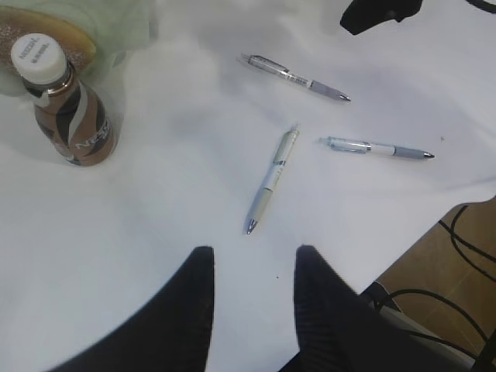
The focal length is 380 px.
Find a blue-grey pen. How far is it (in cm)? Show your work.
Pixel: (260, 62)
Edges: (242, 54), (347, 101)
Size in pixels = √((347 - 242)² + (101 - 54)²) = 115 px
Real size ≈ 14.7 cm
Depth = focal length × real size / size in pixels = 380 × 14.7 / 115 = 48.6 cm
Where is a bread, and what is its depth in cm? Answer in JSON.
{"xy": [18, 22], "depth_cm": 37.7}
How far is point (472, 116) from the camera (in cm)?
51.9
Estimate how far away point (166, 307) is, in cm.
8.3
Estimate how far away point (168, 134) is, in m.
0.435
